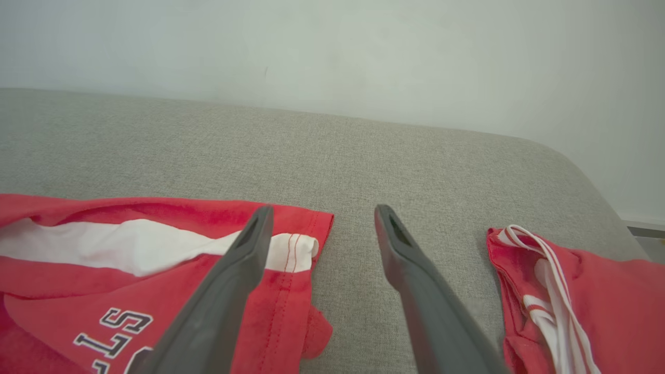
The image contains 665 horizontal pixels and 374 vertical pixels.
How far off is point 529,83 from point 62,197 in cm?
66.1

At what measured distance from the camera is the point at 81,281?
0.152 metres

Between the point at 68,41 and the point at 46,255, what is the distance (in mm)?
562

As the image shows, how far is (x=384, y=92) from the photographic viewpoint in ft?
1.568

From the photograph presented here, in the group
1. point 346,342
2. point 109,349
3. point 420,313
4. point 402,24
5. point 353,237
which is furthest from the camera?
point 402,24

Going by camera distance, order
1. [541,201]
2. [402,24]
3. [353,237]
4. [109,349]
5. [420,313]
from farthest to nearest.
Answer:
[402,24] → [541,201] → [353,237] → [109,349] → [420,313]

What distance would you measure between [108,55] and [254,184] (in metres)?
0.510

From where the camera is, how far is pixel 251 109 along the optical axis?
0.374m

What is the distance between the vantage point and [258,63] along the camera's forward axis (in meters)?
0.466

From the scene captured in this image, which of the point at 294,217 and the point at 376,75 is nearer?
the point at 294,217

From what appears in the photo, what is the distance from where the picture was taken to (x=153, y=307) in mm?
129

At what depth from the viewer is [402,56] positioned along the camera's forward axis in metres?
0.430

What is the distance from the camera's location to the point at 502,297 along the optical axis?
0.189 m

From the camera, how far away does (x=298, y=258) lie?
0.152m

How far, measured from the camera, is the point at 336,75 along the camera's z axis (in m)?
0.465

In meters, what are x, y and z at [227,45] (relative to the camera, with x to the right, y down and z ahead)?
(-0.188, -0.286, 0.448)

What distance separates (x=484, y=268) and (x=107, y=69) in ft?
2.395

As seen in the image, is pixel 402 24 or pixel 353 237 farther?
pixel 402 24

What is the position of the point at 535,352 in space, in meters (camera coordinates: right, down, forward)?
(0.129, 0.093, 0.157)

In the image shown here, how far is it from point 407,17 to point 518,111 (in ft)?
0.893

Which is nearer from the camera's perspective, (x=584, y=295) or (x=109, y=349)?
(x=109, y=349)

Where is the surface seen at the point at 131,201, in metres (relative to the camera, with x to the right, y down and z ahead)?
(-0.143, -0.004, 0.178)

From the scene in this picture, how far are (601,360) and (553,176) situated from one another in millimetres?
247
